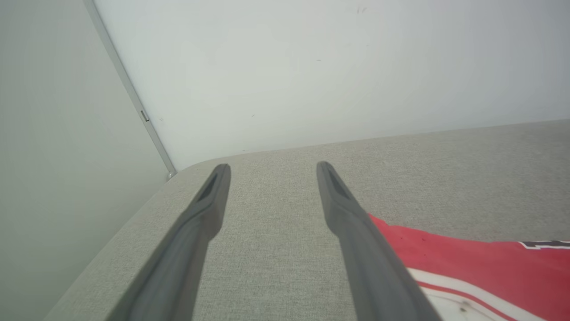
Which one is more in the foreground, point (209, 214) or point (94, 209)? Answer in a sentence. Of point (209, 214) and point (94, 209), the camera is closer to point (209, 214).
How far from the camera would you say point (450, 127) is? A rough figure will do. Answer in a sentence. The distance from the camera to point (450, 127) comes out to 588 millimeters.
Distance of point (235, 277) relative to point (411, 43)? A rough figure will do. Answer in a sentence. Point (235, 277) lies at a distance from point (411, 43) of about 601 millimeters.
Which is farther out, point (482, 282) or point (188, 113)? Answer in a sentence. Of point (482, 282) and point (188, 113), the camera is farther from point (188, 113).
